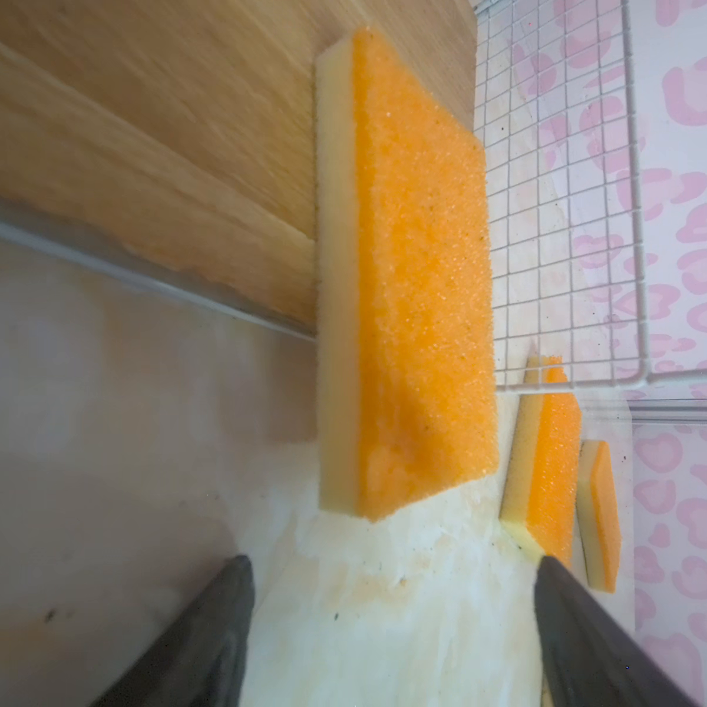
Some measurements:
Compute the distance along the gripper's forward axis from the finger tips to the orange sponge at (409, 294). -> Approximately 39 millimetres
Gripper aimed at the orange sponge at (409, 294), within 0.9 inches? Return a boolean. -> False
